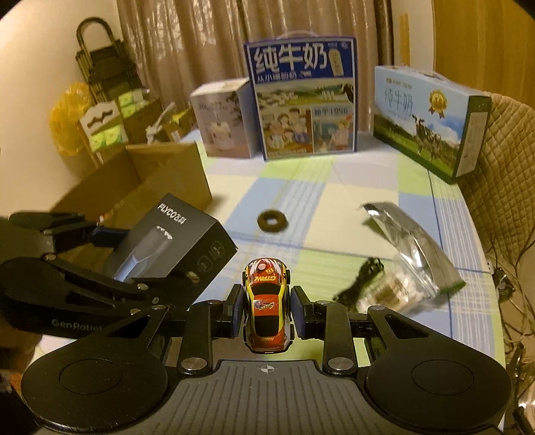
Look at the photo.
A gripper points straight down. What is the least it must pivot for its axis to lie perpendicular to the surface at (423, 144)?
approx. 90 degrees
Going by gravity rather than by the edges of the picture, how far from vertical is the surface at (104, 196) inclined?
approx. 1 degree
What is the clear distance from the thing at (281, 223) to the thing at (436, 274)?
approx. 12.2 cm
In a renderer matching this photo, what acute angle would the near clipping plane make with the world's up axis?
approx. 40 degrees
